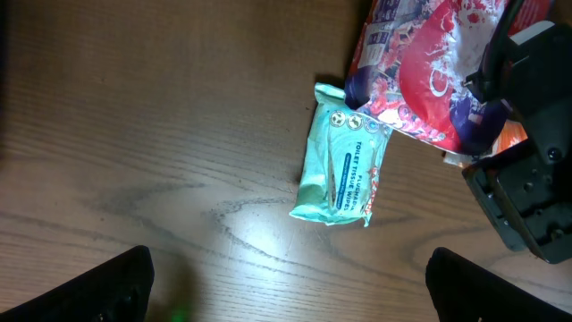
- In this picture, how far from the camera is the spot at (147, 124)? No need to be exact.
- Looks like 10 in.
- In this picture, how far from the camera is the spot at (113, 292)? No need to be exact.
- Looks like 3 in.
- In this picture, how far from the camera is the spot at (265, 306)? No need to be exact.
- Looks like 13 in.
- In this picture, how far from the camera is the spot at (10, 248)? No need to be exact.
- Looks like 11 in.
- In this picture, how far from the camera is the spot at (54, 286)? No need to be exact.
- Looks like 12 in.
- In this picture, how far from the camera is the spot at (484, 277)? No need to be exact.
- Looks like 3 in.
